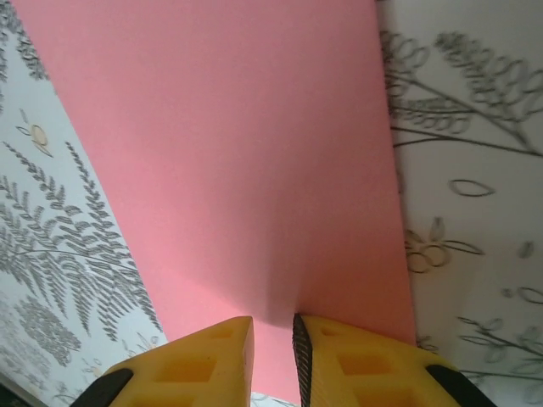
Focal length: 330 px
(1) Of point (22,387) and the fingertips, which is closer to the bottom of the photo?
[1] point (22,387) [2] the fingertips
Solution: 1
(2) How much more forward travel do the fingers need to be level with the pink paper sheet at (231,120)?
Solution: 0.2 in
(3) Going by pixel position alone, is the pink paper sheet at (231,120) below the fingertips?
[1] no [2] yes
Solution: 1
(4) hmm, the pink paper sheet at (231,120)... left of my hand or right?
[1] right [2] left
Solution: 2
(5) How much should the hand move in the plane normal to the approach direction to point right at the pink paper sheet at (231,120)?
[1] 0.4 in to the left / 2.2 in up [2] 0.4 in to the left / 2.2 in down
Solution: 1
